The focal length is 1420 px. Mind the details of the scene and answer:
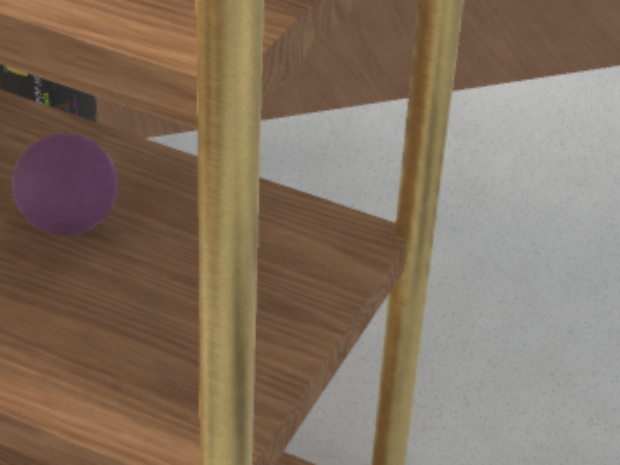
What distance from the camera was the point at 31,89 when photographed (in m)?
0.790

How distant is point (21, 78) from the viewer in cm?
78.8

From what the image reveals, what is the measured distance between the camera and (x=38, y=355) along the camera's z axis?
511 millimetres

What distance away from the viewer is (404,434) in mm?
643

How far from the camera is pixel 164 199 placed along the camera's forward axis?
58.1cm

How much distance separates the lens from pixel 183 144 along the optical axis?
91.0 cm
